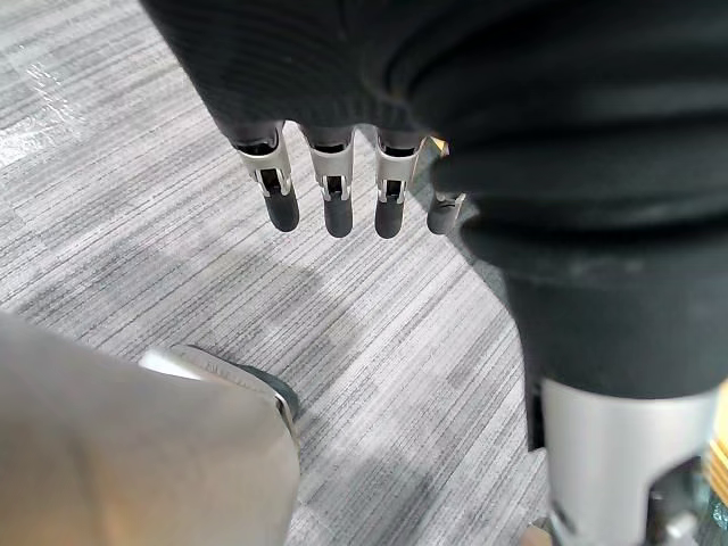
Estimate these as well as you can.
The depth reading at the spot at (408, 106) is 7 cm.
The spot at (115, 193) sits 47 cm from the camera.
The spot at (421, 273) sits 59 cm from the camera.
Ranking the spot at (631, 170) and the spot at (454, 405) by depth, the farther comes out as the spot at (454, 405).
